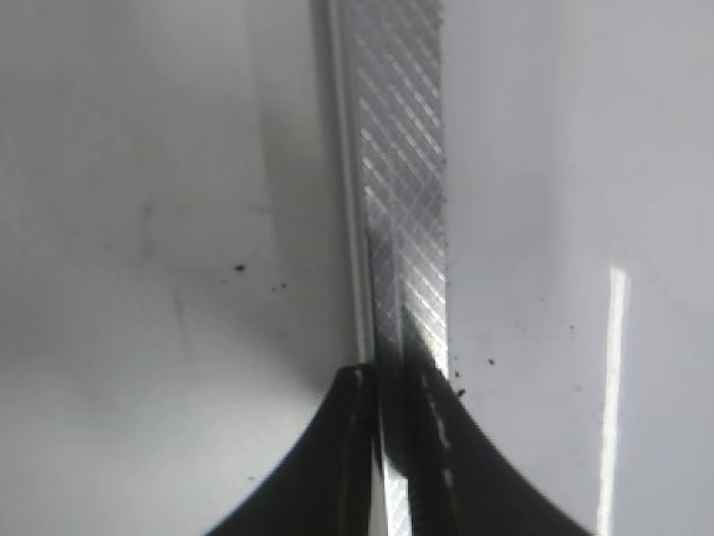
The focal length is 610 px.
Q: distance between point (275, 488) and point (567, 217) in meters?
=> ~0.079 m
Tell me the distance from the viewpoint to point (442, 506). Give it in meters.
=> ~0.075 m
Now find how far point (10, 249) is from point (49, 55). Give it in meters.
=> ~0.032 m
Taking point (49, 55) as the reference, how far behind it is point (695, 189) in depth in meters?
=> ~0.032 m
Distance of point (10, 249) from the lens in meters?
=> ~0.103 m
